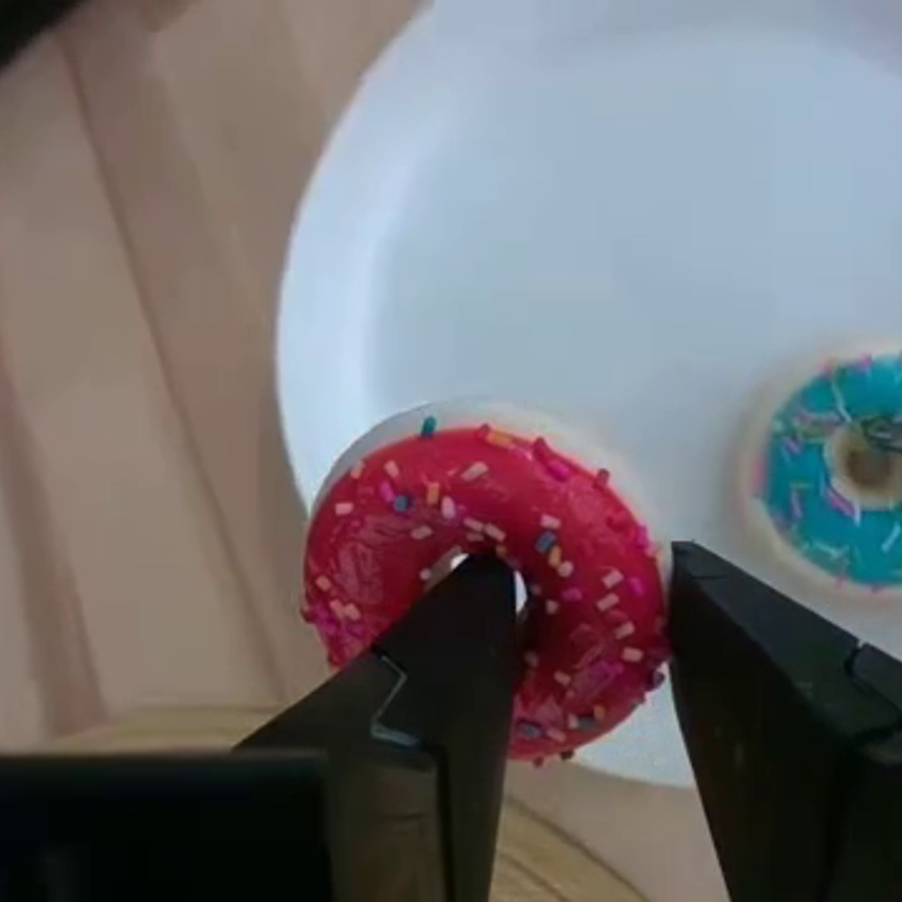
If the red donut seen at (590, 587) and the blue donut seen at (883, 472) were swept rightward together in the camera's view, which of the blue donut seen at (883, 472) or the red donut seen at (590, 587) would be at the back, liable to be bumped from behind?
the red donut

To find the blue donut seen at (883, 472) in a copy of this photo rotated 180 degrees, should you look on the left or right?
left

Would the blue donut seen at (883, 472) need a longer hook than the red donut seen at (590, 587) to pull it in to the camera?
yes

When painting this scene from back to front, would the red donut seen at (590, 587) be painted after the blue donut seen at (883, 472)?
yes

